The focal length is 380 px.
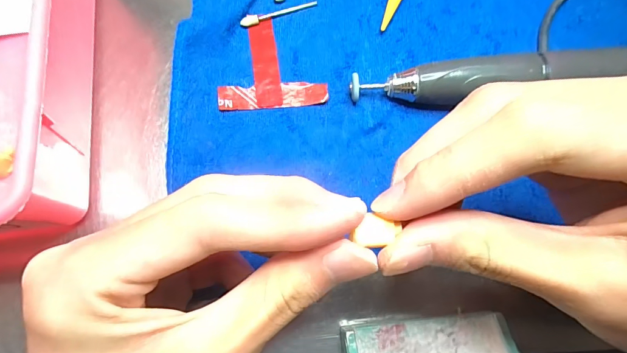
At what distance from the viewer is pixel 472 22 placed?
0.742 feet

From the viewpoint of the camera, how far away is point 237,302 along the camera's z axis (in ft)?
0.379

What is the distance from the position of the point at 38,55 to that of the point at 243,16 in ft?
0.359

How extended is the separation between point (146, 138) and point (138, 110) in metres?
0.017

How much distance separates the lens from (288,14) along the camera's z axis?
219mm

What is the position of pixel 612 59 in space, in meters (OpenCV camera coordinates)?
(0.146, -0.057, 0.188)

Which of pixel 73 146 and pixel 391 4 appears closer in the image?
pixel 73 146

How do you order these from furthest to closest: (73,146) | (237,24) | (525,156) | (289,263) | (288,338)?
(237,24) > (288,338) > (73,146) > (289,263) > (525,156)

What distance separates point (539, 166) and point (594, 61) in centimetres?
14.0

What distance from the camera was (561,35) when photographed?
0.228 meters

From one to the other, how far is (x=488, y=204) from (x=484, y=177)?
0.113 meters

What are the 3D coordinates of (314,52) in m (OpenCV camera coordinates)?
(0.001, -0.071, 0.214)

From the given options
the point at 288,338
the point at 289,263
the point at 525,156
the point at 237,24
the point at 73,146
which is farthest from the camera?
the point at 237,24

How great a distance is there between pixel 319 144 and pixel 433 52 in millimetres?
88

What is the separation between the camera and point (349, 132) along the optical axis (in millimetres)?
200

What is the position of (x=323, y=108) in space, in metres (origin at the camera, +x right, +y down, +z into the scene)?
(0.005, -0.037, 0.204)

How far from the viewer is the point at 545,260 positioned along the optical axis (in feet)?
0.347

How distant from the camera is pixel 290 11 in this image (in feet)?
0.718

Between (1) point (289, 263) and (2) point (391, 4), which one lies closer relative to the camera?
(1) point (289, 263)

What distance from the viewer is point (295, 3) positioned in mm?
221

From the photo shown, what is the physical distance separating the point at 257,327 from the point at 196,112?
0.128 metres

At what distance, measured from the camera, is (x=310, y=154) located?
0.646 feet
